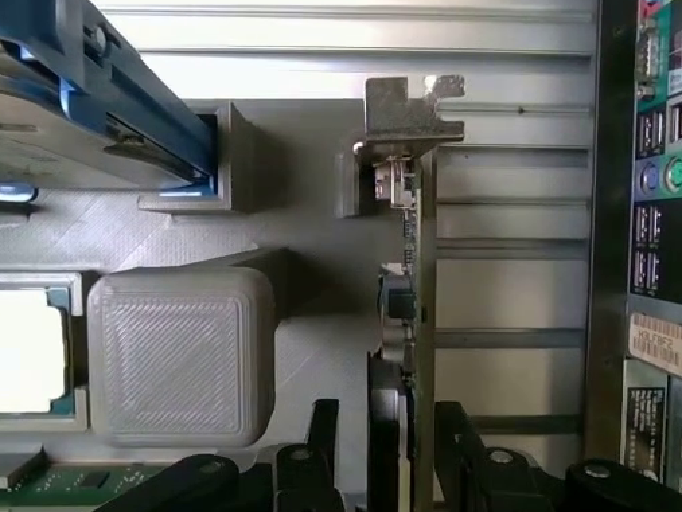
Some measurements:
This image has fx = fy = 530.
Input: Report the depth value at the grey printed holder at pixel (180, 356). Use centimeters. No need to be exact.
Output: 8cm.
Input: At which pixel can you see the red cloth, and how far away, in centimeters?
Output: I can't spot any red cloth.
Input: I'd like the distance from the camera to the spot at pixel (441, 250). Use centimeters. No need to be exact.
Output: I'd say 23cm.
